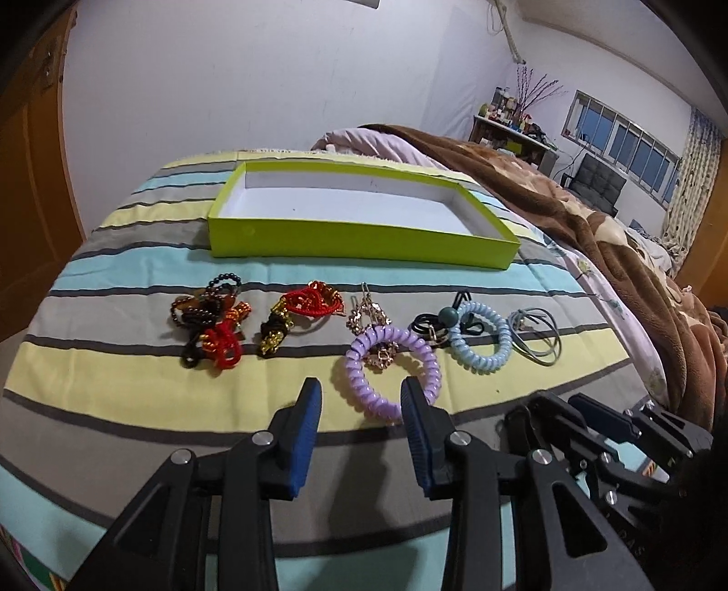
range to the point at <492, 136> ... 77.4 inches
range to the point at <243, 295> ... 6.8 inches
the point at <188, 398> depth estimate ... 4.6 inches
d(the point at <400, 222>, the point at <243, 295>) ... 7.1 inches
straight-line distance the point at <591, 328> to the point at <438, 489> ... 10.9 inches
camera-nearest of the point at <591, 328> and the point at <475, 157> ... the point at <591, 328>
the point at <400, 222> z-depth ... 11.0 inches
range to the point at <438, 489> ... 2.6 inches
